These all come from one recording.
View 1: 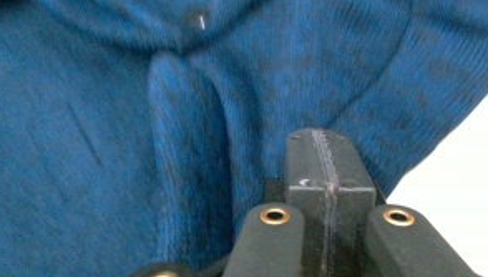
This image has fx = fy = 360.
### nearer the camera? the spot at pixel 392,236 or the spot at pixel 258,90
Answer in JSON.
{"estimate": "spot at pixel 392,236"}

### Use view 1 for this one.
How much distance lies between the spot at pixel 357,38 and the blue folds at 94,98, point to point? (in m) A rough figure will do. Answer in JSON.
{"estimate_m": 0.11}

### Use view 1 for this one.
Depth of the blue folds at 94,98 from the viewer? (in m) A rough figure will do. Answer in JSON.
{"estimate_m": 0.15}

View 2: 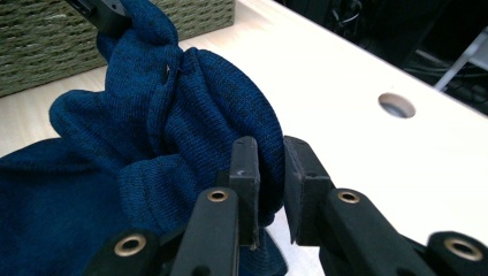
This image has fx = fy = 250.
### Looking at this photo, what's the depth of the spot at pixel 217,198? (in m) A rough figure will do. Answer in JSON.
{"estimate_m": 0.07}

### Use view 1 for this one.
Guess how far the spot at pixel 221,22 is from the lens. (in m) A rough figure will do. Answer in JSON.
{"estimate_m": 0.15}

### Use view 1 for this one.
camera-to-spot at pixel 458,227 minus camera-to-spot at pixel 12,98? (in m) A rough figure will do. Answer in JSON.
{"estimate_m": -0.04}

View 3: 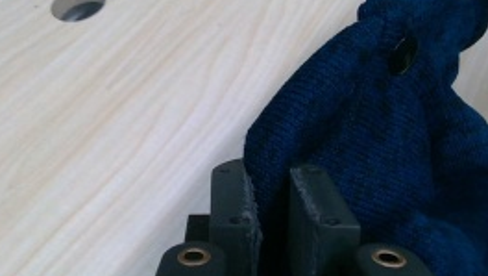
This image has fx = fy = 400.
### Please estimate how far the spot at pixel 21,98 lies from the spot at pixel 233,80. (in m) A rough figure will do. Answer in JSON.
{"estimate_m": 0.16}

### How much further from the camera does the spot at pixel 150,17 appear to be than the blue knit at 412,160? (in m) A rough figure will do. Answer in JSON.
{"estimate_m": 0.22}

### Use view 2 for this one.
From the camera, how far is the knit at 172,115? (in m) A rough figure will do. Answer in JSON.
{"estimate_m": 0.12}

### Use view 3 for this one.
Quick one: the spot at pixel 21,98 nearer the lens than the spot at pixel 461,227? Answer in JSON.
{"estimate": false}

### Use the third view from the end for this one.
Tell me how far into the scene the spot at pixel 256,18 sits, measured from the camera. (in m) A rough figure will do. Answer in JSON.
{"estimate_m": 0.15}

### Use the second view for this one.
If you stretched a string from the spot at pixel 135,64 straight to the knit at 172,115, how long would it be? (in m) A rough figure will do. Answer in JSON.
{"estimate_m": 0.04}

